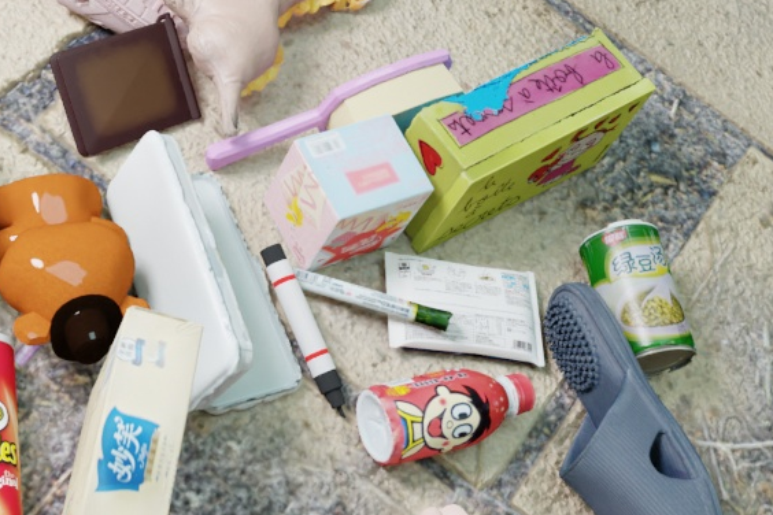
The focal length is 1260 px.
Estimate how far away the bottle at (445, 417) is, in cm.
96.6
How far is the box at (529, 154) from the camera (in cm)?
106.9
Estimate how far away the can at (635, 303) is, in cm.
105.7
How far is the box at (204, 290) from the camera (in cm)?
94.7
